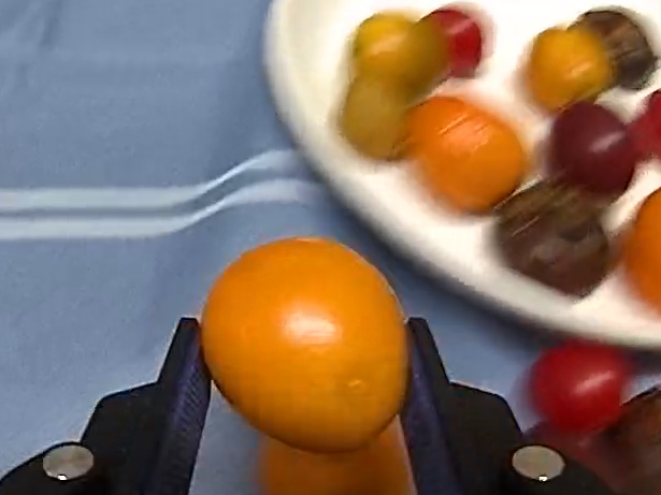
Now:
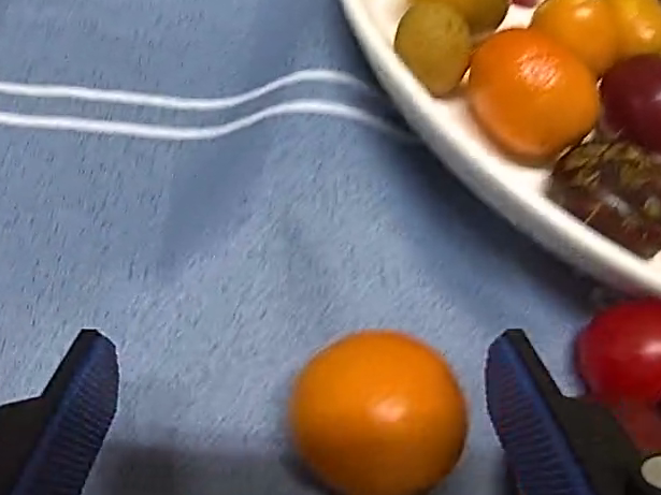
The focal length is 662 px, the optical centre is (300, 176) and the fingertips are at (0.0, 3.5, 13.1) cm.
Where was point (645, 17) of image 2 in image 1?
[577, 57]
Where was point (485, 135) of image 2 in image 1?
[425, 196]
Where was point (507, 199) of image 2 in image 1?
[444, 261]
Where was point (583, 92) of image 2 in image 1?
[513, 147]
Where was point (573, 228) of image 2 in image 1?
[506, 281]
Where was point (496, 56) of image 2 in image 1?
[427, 123]
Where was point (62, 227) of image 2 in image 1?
[59, 324]
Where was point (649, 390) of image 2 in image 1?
[590, 422]
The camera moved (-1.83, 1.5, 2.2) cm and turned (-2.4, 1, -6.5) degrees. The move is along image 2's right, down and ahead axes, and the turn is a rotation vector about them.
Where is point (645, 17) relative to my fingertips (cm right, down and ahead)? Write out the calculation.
In image 1: (577, 57)
Lens distortion: too large to triangulate
Depth by eye ≈ 22.2 cm
Right of the camera ≈ 13.1 cm
Down from the camera ≈ -6.0 cm
From the fingertips = (right, down, depth) - fingertips = (13.1, -6.0, 22.2) - (0.0, 3.5, 13.1) = (13.1, -9.5, 9.1) cm
Between the fingers? no
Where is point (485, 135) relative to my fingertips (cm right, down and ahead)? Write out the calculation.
In image 1: (425, 196)
Lens distortion: small
Corrected for the turn = (425, 196) rotated by (2.4, -1, 6.5) degrees = (412, 182)
Shift in x = 412 - 485 = -73 px
Pixels from centre = 412 - 300 = 112 px
Depth = (focal length × move right - pixels from centre × move ahead) / shift = (662 × (-1.83) - 112 × 2.2) / (-73) = (-1211.46 - 246.4) / (-73) = -1457.86 / (-73) = 20.0 cm
Right of the camera = (x - centre x) × depth / focal length = (485 - 300) × 20.0 / 662 = 5.6 cm
Down from the camera = (y - centre y) × depth / focal length = (135 - 176) × 20.0 / 662 = -1.2 cm
From the fingertips = (right, down, depth) - fingertips = (5.6, -1.2, 20.0) - (0.0, 3.5, 13.1) = (5.6, -4.7, 6.9) cm
Between the fingers? no
